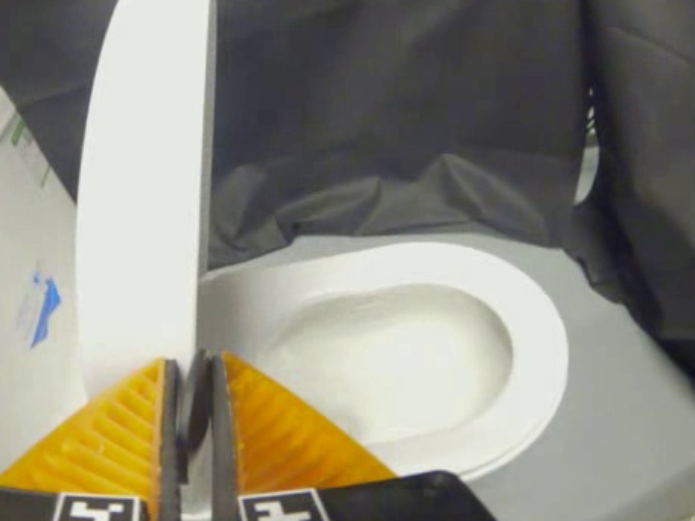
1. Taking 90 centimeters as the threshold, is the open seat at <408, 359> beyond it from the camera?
Nope.
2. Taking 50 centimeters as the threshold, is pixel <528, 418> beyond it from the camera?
Nope.
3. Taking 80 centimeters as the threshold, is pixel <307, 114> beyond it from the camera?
Yep.
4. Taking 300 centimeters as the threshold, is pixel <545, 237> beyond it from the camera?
Nope.
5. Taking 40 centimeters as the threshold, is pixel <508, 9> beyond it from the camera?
Yep.
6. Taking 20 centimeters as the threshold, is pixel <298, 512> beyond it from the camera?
Nope.
